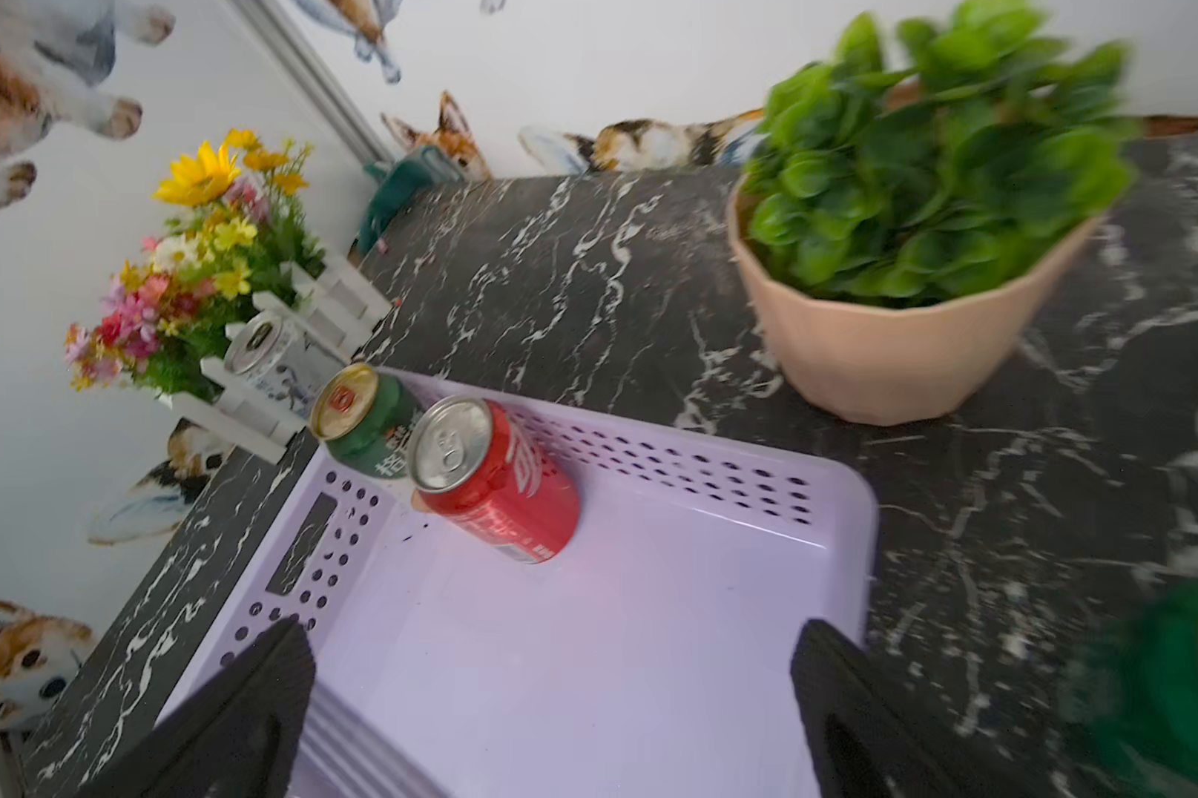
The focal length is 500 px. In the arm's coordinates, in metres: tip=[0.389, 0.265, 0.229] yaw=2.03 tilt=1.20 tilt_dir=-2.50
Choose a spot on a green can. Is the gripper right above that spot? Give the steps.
Green can: at (368, 413)
Where the gripper would land: (737, 742)
Gap right in the picture ≈ -0.177 m
Gap up in the picture ≈ 0.156 m
Picture right, in the arm's axes = (cos(yaw), sin(yaw)) = (cos(2.03), sin(2.03)) = (-0.443, 0.896)
Picture up, in the arm's axes = (-sin(yaw), cos(yaw)) = (-0.896, -0.443)
Move = gap right × picture right + gap up × picture up = -0.177 × (-0.443, 0.896) + 0.156 × (-0.896, -0.443) = (-0.061, -0.228) m
New position = tip + move = (0.389, 0.265) + (-0.061, -0.228) = (0.328, 0.037) m
Length of the move = √((-0.061)² + (-0.228)²) = 0.236 m
Lined up (within 0.02 m)? 0.236 ≥ 0.02, so no
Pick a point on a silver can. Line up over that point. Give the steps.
Silver can: at (274, 357)
Where the gripper would land: (737, 742)
Gap right in the picture ≈ -0.264 m
Gap up in the picture ≈ 0.212 m
Picture right, in the arm's axes = (cos(yaw), sin(yaw)) = (cos(2.03), sin(2.03)) = (-0.443, 0.896)
Picture up, in the arm's axes = (-sin(yaw), cos(yaw)) = (-0.896, -0.443)
Move = gap right × picture right + gap up × picture up = -0.264 × (-0.443, 0.896) + 0.212 × (-0.896, -0.443) = (-0.073, -0.330) m
New position = tip + move = (0.389, 0.265) + (-0.073, -0.330) = (0.316, -0.065) m
Length of the move = √((-0.073)² + (-0.330)²) = 0.338 m
Already lined up (within 0.02 m)? 0.338 ≥ 0.02, so no
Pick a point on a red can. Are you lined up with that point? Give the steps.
Red can: at (486, 477)
Where the gripper would land: (737, 742)
Gap right in the picture ≈ -0.088 m
Gap up in the picture ≈ 0.098 m
Picture right, in the arm's axes = (cos(yaw), sin(yaw)) = (cos(2.03), sin(2.03)) = (-0.443, 0.896)
Picture up, in the arm's axes = (-sin(yaw), cos(yaw)) = (-0.896, -0.443)
Move = gap right × picture right + gap up × picture up = -0.088 × (-0.443, 0.896) + 0.098 × (-0.896, -0.443) = (-0.049, -0.122) m
New position = tip + move = (0.389, 0.265) + (-0.049, -0.122) = (0.340, 0.143) m
Length of the move = √((-0.049)² + (-0.122)²) = 0.131 m
Lined up (within 0.02 m)? 0.131 ≥ 0.02, so no
